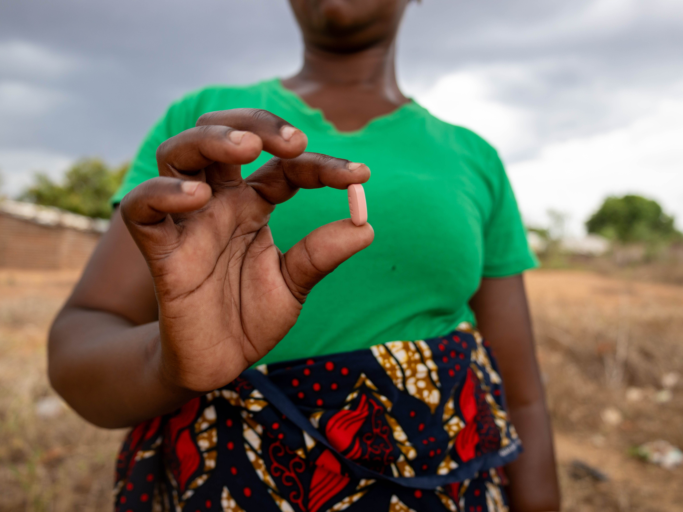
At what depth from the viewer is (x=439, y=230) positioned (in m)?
1.01

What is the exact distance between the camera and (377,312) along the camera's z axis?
1.00 m

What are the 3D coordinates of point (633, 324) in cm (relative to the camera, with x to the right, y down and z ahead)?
(305, 72, 496)

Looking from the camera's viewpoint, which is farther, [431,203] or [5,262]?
[5,262]

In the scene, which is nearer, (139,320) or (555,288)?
(139,320)

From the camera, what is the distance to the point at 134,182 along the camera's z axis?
1.00m

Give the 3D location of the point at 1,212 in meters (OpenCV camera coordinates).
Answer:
(-9.93, -1.27, 14.51)

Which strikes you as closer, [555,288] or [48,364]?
[48,364]

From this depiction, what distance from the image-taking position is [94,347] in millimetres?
837

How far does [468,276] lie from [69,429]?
2886 millimetres

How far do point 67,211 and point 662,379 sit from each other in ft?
71.7

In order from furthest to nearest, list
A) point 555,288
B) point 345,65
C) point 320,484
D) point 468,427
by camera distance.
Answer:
point 555,288 > point 345,65 > point 468,427 > point 320,484

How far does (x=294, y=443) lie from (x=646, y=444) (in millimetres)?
3797

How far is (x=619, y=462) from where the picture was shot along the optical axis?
3.40 m

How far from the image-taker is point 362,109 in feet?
3.90

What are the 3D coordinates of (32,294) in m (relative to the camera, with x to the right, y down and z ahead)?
(-6.14, 0.76, 9.86)

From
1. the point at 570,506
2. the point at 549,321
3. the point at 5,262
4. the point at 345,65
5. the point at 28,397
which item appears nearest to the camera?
the point at 345,65

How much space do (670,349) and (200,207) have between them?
17.3 ft

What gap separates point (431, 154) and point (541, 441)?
83 cm

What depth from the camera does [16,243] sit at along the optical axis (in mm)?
14908

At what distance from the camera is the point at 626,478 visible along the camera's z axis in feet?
10.4

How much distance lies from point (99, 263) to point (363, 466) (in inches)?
24.9

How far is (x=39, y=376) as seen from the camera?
3.84m
